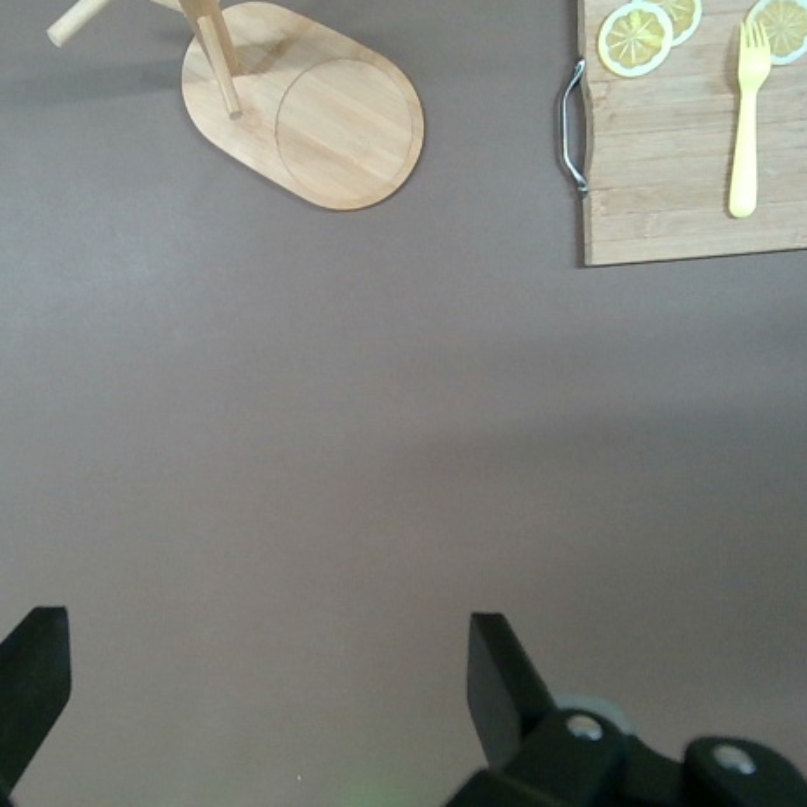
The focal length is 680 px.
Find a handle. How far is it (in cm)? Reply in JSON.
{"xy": [746, 181], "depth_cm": 58.0}
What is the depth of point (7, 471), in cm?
64.4
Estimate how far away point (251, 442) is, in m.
0.639
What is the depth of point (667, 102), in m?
0.576
